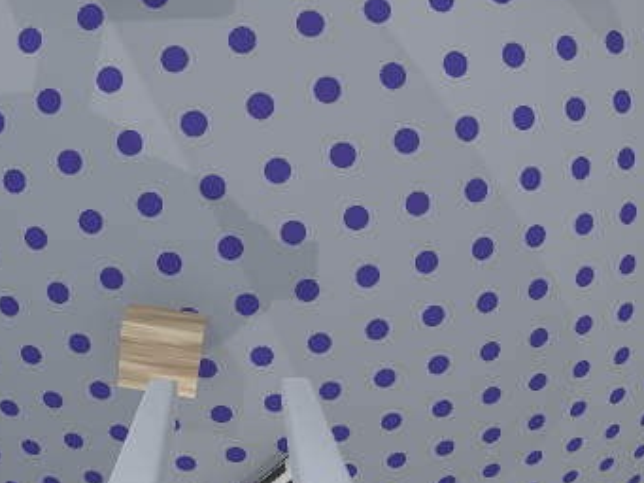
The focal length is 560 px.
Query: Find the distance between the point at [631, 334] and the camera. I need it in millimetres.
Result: 212 millimetres
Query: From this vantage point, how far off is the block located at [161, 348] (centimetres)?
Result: 17.4 centimetres
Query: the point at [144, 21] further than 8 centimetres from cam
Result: Yep
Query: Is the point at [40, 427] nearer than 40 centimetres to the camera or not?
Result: Yep
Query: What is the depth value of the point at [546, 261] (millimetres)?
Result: 195 millimetres
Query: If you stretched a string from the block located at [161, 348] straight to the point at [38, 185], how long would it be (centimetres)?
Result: 6.8 centimetres
